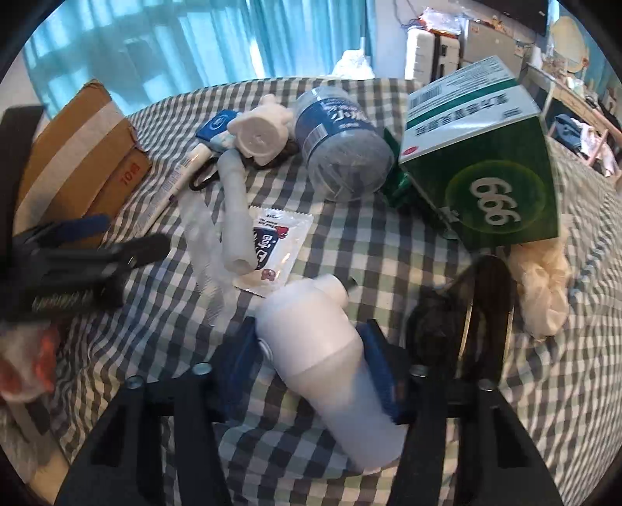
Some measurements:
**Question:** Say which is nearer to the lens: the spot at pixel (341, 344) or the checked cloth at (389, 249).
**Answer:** Of the checked cloth at (389, 249) and the spot at pixel (341, 344), the one nearer the lens is the spot at pixel (341, 344).

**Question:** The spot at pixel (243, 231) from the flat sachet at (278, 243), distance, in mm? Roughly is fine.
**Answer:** The Euclidean distance from the spot at pixel (243, 231) to the flat sachet at (278, 243) measures 25 mm.

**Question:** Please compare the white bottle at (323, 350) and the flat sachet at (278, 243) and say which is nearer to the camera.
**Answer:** Checking the white bottle at (323, 350) against the flat sachet at (278, 243), the one with less depth is the white bottle.

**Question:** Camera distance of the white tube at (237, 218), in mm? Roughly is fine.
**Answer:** The depth of the white tube at (237, 218) is 159 mm.

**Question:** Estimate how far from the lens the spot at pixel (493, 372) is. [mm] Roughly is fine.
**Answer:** From the lens, the spot at pixel (493, 372) is about 76 mm away.

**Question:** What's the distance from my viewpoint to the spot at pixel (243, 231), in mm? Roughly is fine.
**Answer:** The estimated depth of the spot at pixel (243, 231) from the camera is 153 mm.

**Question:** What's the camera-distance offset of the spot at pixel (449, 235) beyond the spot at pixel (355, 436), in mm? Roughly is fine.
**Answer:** The depth gap between the spot at pixel (355, 436) and the farther spot at pixel (449, 235) is 61 mm.

